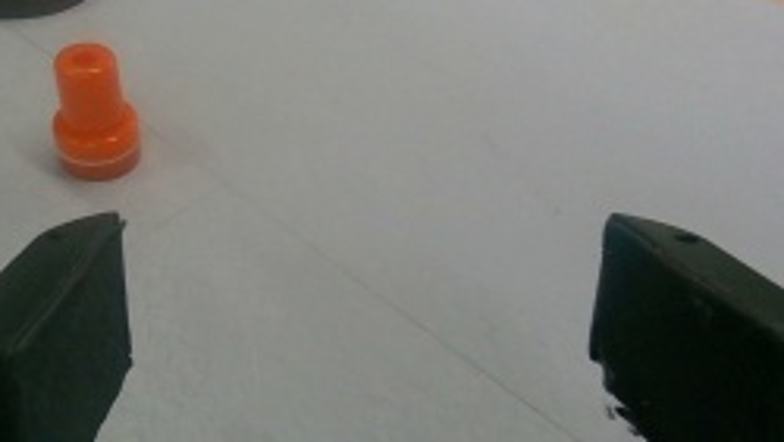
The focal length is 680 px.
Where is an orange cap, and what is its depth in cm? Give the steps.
Location: (95, 123)
Edges: (97, 45), (97, 180)
Span in pixels = 180 - 45 = 135 px
Real span ≈ 4.1 cm
Depth = focal length × real span / span in pixels = 680 × 4.1 / 135 = 20.7 cm
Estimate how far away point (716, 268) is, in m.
0.081
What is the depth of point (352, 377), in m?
0.173
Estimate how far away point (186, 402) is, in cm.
16.4
